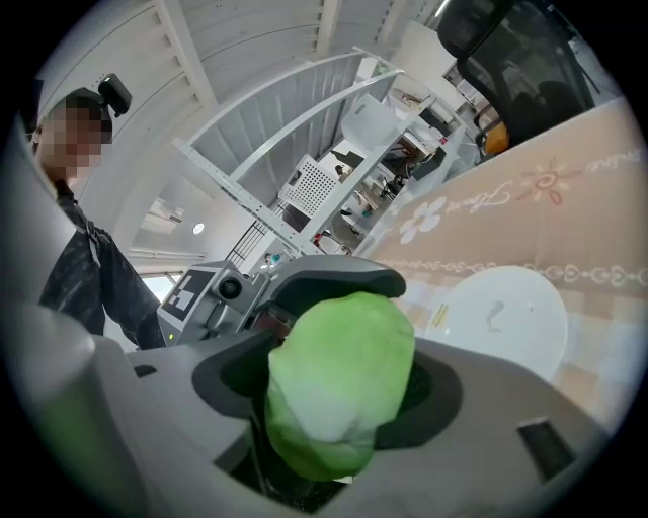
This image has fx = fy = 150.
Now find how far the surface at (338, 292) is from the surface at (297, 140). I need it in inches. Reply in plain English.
The 3D distance between the surface at (297, 140) and the surface at (338, 292) comes to 39.8 inches.
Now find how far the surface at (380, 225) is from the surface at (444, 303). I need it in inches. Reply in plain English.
The 3D distance between the surface at (444, 303) and the surface at (380, 225) comes to 40.6 inches.
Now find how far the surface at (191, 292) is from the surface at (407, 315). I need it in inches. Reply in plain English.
The 3D distance between the surface at (407, 315) and the surface at (191, 292) comes to 11.6 inches.
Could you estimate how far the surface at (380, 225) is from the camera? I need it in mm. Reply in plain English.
From the lens, the surface at (380, 225) is about 1122 millimetres away.
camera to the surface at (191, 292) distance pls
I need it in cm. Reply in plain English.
Seen from the camera, the surface at (191, 292) lies at a depth of 11.7 centimetres.
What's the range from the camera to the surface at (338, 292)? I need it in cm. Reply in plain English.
The estimated depth of the surface at (338, 292) from the camera is 11.3 centimetres.
